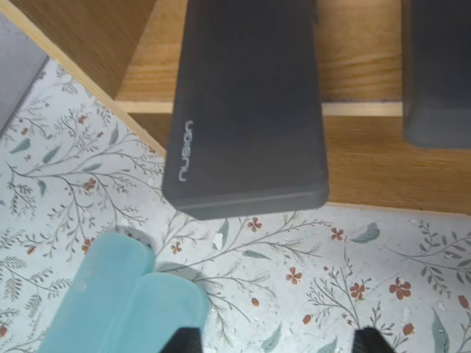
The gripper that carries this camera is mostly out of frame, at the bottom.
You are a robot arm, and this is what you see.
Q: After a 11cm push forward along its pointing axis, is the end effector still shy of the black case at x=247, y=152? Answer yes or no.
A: No
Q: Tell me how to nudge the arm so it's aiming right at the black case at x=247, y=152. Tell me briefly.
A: 1.3cm left and 3.4cm up, then it's aligned.
